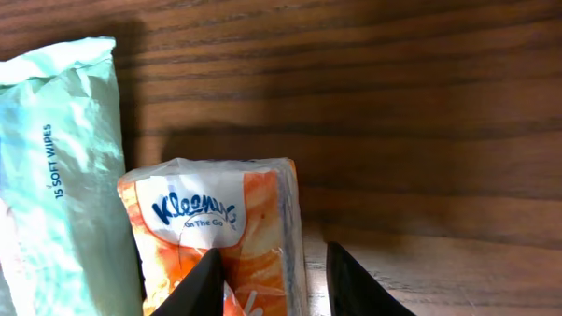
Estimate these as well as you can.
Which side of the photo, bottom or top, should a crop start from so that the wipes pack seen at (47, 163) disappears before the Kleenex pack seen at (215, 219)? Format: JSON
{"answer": "top"}

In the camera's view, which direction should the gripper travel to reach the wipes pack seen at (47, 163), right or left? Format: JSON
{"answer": "left"}

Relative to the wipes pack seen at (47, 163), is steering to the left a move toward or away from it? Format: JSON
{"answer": "toward"}

